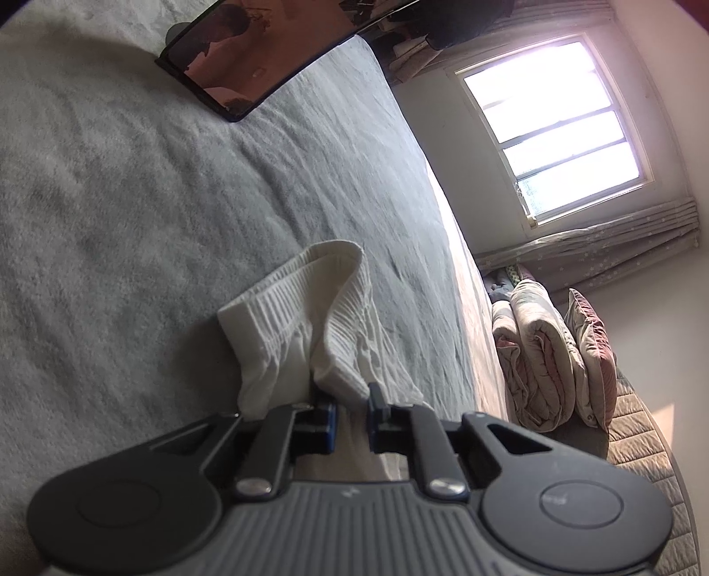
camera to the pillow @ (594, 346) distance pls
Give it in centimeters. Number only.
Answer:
106.6
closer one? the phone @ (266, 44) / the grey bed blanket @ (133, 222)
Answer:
grey bed blanket
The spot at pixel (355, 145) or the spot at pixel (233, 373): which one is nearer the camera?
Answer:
spot at pixel (233, 373)
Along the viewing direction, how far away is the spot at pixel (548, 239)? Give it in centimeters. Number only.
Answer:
212.1
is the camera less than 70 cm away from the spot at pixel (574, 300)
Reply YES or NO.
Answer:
NO
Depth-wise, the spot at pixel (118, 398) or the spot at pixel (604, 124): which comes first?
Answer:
spot at pixel (118, 398)
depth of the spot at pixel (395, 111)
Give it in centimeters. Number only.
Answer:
113.6
